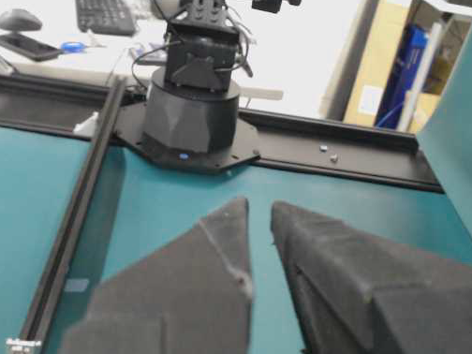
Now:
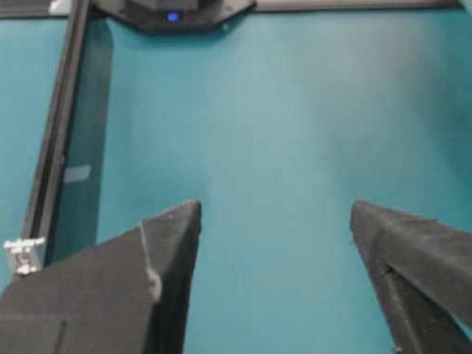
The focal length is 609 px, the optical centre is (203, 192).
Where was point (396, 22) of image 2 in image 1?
[382, 194]
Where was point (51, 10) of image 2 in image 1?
[76, 131]
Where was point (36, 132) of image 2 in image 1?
[43, 240]
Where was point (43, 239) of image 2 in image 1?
[40, 342]
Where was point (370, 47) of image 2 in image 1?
[357, 213]
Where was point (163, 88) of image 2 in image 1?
[166, 219]
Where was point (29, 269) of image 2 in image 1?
out of view
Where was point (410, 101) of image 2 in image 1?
hidden
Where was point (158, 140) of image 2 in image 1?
hidden
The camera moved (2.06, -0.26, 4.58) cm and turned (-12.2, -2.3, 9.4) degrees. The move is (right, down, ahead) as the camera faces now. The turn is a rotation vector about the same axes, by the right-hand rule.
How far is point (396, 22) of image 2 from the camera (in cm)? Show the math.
In image 1: (382, 194)
Lens distortion: small
Without the rotation = (382, 194) rotated by (12.2, 2.3, -9.4) degrees = (401, 29)
Disparity in y = 29 − 22 = 7 px, too small to triangulate
Depth ≈ 74.8 cm
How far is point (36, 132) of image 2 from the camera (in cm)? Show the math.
In image 1: (43, 240)
Lens distortion: small
Without the rotation = (43, 240) rotated by (12.2, 2.3, -9.4) degrees = (68, 134)
Disparity in x = 68 − 36 = 32 px
Pixels from centre = 68 − 203 = -135 px
Depth = (focal length × move right − pixels from centre × move ahead) ÷ disparity = (609 × 2.06 − (-135) × 4.58) ÷ 32 = (1254.54 − (-618.3)) ÷ 32 = 1872.84 ÷ 32 = 58.5 cm
